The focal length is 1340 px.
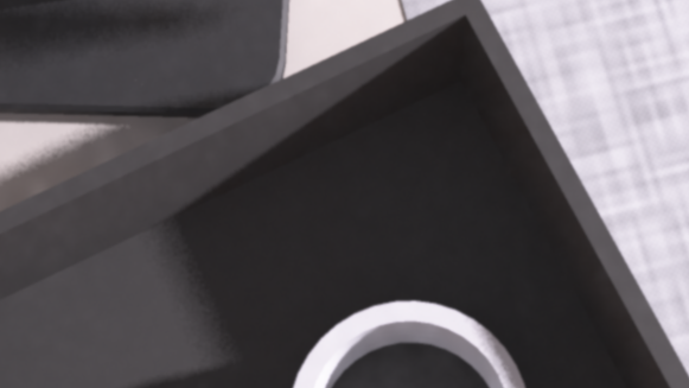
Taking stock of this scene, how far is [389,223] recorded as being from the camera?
0.573m

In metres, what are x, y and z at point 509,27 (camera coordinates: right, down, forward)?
(0.074, -0.074, 0.597)

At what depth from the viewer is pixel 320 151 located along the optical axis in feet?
1.914

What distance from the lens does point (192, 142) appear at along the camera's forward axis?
0.512 metres

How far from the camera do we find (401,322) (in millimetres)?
514

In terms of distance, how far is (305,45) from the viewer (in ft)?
1.974

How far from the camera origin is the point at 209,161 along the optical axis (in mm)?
538

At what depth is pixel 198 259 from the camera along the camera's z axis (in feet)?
1.881

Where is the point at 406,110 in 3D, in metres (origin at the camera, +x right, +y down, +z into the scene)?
(0.027, -0.036, 0.586)

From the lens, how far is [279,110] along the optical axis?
52.2 cm

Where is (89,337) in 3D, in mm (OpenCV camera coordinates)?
(-108, 61, 567)

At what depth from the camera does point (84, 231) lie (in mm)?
546
